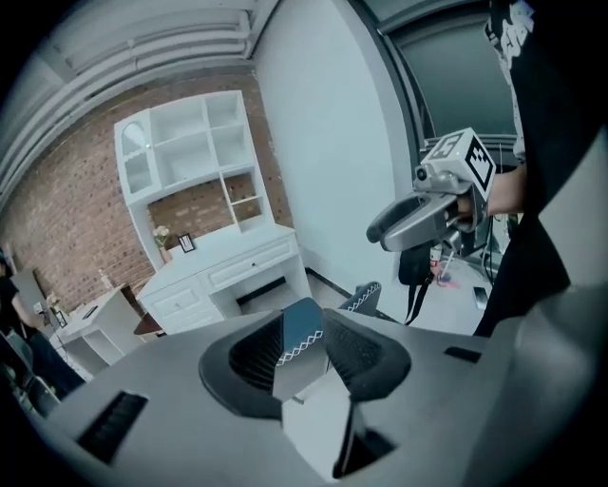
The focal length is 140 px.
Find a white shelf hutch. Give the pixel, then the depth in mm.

<189, 153>, 900 millimeters

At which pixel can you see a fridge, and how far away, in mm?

I'd need a view that shows the fridge, and this one doesn't.

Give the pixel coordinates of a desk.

<228, 264>

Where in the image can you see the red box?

I can't spot any red box.

